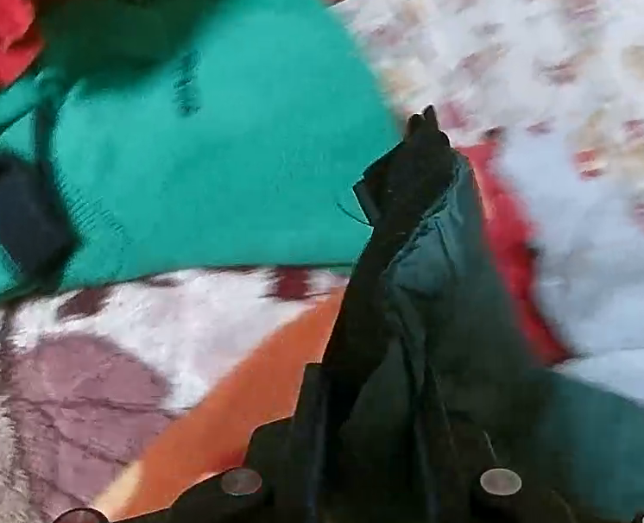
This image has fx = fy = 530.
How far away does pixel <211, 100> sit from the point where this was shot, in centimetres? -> approximately 26 centimetres
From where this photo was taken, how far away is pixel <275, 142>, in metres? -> approximately 0.26 metres
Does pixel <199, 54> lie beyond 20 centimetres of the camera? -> yes
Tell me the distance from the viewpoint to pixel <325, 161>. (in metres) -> approximately 0.26 metres
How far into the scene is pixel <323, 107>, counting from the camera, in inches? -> approximately 11 inches
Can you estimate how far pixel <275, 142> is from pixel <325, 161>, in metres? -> approximately 0.03 metres
